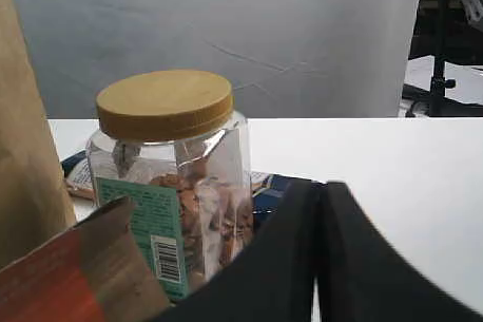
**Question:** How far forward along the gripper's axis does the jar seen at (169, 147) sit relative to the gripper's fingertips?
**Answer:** Approximately 22.0 centimetres.

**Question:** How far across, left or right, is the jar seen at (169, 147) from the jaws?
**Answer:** Left: 9.4 centimetres.

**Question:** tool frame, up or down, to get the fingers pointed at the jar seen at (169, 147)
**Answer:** Down.

